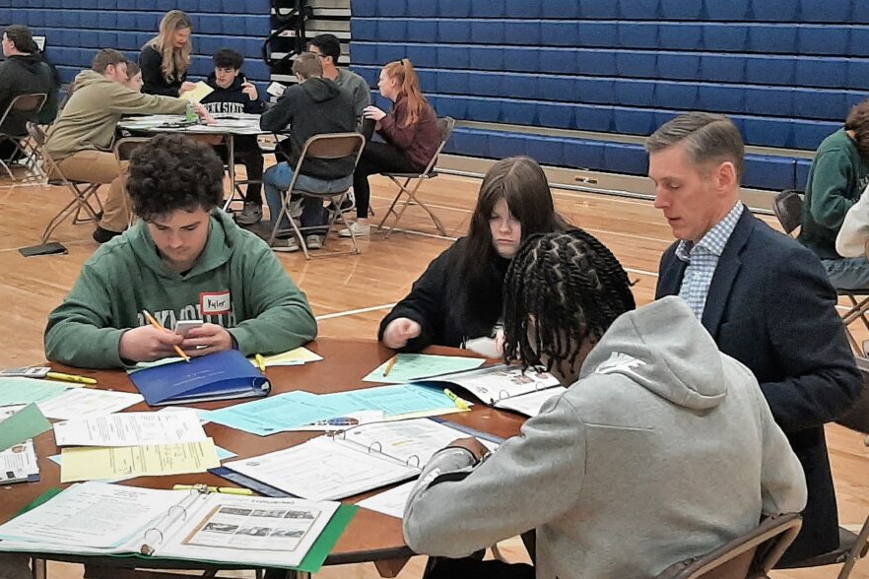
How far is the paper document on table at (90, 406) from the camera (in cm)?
283.4
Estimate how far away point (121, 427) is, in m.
2.65
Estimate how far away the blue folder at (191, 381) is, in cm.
294.9
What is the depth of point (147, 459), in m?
2.47
